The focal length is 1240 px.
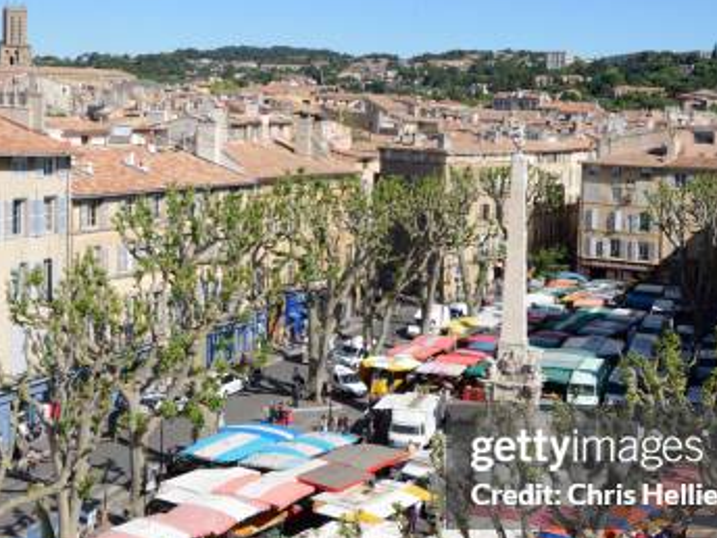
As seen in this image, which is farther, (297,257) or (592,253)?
(592,253)

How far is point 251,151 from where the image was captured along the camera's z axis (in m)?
60.7

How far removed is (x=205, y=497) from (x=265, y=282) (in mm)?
22843

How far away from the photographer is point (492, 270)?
73450 mm

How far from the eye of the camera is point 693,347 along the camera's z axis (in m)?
51.6

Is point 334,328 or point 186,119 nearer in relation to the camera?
point 334,328

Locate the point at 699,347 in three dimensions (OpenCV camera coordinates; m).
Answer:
(13.59, 3.13, 49.78)

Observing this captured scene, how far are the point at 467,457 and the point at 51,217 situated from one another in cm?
2283

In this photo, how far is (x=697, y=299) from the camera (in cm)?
5367

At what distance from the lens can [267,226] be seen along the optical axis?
44.9 m

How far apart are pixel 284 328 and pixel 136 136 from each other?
1150 cm

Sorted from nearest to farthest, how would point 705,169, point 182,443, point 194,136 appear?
point 182,443, point 194,136, point 705,169

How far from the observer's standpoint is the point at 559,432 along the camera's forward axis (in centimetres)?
1904

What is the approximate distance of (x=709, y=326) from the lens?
55.3 metres

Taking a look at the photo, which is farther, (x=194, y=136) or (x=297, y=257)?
(x=194, y=136)

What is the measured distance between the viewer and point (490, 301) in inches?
2681

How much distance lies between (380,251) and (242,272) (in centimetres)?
2142

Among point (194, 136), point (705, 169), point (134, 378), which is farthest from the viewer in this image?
point (705, 169)

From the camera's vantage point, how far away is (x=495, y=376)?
104 ft

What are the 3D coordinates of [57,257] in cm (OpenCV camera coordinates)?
(-958, -36, 3939)

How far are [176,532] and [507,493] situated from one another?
940 cm

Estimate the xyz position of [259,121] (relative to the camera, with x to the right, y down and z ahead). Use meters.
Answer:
(-5.40, -7.99, 68.02)

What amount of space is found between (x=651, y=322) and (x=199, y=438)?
24.7 meters
